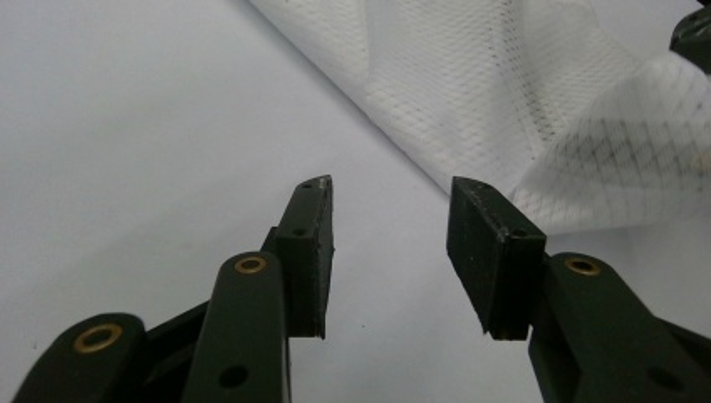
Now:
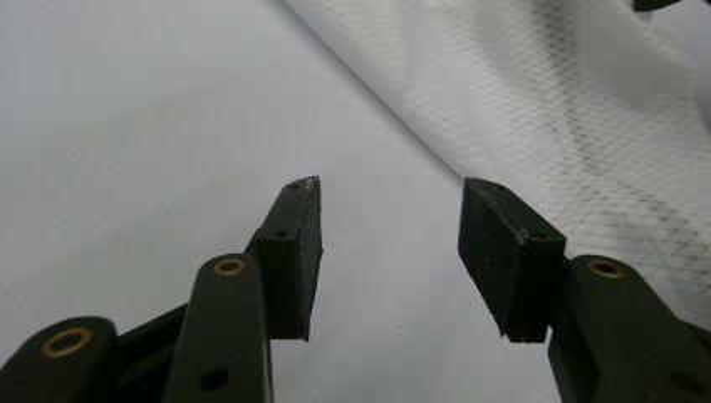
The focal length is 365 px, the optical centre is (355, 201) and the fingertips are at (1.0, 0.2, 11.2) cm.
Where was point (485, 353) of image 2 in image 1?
[465, 350]
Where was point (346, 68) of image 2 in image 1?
[307, 62]
